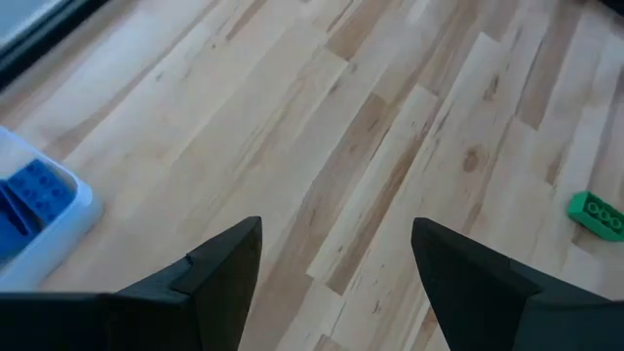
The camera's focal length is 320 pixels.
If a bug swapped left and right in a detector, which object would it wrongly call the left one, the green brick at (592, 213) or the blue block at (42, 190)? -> the green brick
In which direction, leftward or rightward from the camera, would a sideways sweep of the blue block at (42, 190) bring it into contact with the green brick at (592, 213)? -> rightward
